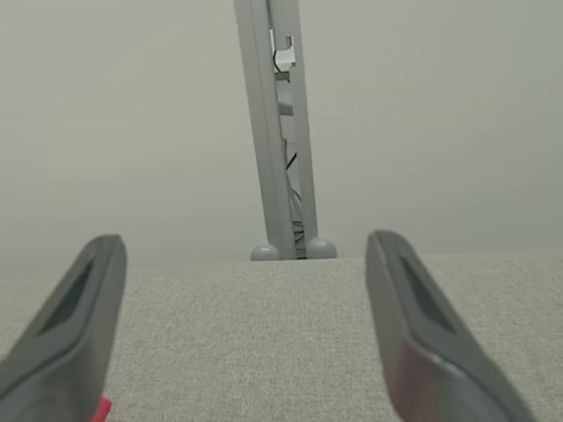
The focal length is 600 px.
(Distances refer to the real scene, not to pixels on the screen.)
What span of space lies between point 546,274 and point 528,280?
16mm

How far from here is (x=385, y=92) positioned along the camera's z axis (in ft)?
2.292

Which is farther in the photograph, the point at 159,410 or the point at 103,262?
the point at 159,410

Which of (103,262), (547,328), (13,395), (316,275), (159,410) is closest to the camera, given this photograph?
(13,395)

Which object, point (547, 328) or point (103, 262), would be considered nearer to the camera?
point (103, 262)

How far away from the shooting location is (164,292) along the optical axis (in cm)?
44.2

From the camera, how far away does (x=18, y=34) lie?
69.2 cm

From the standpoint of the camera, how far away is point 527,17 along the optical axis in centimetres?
65.2

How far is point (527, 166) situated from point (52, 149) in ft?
1.910

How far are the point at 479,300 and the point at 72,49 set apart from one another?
545mm

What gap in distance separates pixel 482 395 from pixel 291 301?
1.111 ft

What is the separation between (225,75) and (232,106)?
3.7cm

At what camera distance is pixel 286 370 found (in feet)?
1.092

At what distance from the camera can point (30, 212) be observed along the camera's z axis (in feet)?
2.574

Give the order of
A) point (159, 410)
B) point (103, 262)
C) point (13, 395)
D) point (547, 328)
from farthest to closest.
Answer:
point (547, 328)
point (159, 410)
point (103, 262)
point (13, 395)

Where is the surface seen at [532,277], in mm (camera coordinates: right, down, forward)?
(170, 45, 421)

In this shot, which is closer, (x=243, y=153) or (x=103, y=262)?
(x=103, y=262)

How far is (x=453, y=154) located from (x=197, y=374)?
0.485m

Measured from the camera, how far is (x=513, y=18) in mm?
654

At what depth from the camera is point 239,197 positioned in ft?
2.472

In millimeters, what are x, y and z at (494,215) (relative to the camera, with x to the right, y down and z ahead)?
(257, 5, 744)

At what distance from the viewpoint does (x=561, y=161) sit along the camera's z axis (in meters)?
0.711

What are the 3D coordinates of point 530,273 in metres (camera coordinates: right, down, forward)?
(0.171, 0.043, 0.425)
